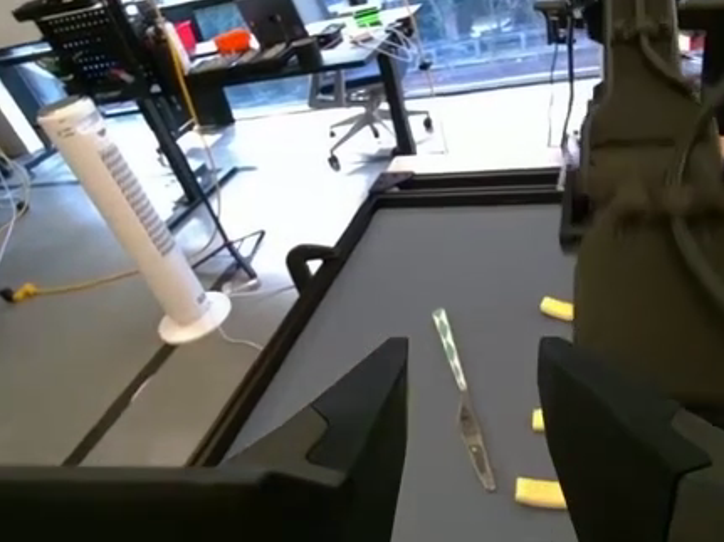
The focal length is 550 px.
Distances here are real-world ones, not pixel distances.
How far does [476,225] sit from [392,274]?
0.141m

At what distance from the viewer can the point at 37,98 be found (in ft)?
13.467

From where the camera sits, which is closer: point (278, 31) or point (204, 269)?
point (278, 31)

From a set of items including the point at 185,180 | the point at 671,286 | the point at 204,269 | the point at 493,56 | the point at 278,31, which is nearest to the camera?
the point at 671,286

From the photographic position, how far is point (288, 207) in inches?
114.45

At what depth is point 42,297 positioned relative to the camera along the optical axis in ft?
9.301

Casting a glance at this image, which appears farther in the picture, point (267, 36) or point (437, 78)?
point (437, 78)

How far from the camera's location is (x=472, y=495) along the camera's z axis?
0.437 metres

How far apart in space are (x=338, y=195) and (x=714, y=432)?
2.827m

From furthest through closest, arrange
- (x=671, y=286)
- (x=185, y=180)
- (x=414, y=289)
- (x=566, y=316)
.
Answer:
(x=185, y=180) → (x=414, y=289) → (x=566, y=316) → (x=671, y=286)

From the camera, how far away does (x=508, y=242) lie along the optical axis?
69.5 cm

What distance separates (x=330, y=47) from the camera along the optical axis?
2173 millimetres

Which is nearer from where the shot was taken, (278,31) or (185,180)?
(278,31)

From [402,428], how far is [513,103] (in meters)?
3.338

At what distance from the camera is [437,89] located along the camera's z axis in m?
3.561

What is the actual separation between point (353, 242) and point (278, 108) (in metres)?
3.409

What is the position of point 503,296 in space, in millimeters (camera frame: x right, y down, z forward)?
(164, 29, 616)

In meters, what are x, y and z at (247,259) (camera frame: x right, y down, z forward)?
(-0.518, -0.056, 2.586)

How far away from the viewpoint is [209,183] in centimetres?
324.6

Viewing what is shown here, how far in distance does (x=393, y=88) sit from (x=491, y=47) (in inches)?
54.89

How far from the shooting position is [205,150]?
11.847 feet

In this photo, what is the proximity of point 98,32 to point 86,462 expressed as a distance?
5.199 feet

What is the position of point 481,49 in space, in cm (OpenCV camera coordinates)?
(76.3, -141.5, 337.8)
